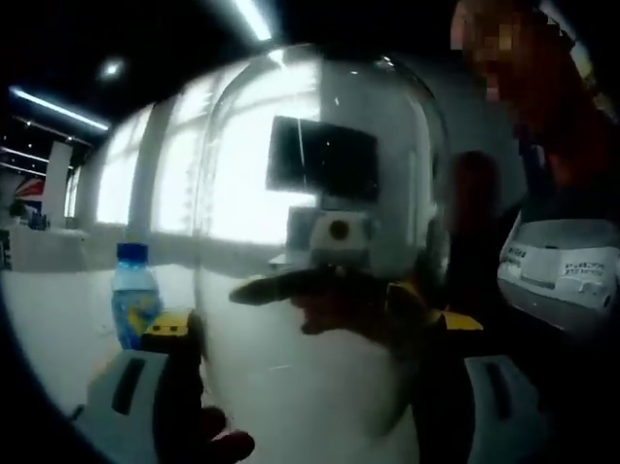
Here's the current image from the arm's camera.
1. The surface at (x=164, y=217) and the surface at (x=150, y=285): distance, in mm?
1999 millimetres.
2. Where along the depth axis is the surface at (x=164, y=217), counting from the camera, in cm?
168.5 centimetres.
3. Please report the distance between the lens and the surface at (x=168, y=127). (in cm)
172.9 centimetres.
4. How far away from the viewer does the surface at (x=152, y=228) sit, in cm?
173.3 centimetres.
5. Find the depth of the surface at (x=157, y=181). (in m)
1.737 metres.
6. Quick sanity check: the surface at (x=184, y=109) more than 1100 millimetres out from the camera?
Yes.
